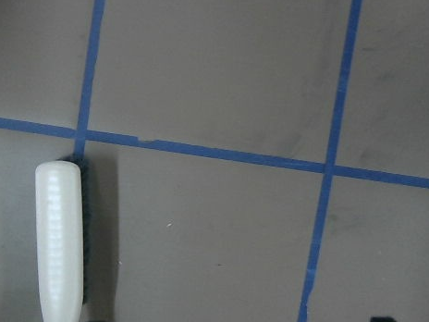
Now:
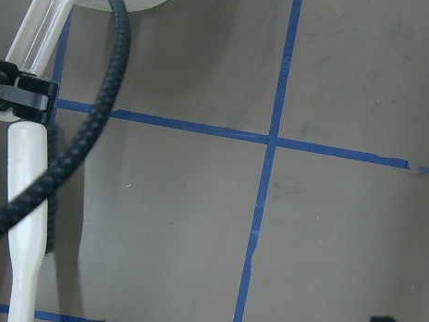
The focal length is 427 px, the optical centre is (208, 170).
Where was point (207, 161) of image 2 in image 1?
[257, 194]
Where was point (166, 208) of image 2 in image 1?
[212, 248]
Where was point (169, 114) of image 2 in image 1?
[213, 143]
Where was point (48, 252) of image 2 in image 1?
[81, 304]
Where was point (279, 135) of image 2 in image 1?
[336, 163]
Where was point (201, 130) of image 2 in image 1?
[249, 160]
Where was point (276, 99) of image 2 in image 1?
[333, 123]
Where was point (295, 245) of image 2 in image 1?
[356, 284]
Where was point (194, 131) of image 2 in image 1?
[242, 162]
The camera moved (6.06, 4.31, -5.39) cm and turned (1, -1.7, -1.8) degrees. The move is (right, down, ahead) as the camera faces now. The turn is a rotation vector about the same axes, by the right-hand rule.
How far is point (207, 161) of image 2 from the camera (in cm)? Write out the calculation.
In image 1: (257, 194)
Lens distortion: small
Without the rotation = (257, 194) rotated by (-1, 1.7, 1.8) degrees = (269, 203)
Shift in x = 269 - 207 = 62 px
Pixels from centre = 269 - 208 = 61 px
Depth = (focal length * move right - pixels from centre * move ahead) / shift = (427 * 6.06 - 61 * (-5.39)) / 62 = (2587.62 - (-328.79)) / 62 = 2916.41 / 62 = 47.0 cm
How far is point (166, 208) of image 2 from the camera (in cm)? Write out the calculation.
In image 1: (212, 248)
Lens distortion: small
Without the rotation = (212, 248) rotated by (-1, 1.7, 1.8) degrees = (222, 256)
Shift in x = 222 - 166 = 56 px
Pixels from centre = 222 - 208 = 14 px
Depth = (focal length * move right - pixels from centre * move ahead) / shift = (427 * 6.06 - 14 * (-5.39)) / 56 = (2587.62 - (-75.46)) / 56 = 2663.08 / 56 = 47.6 cm
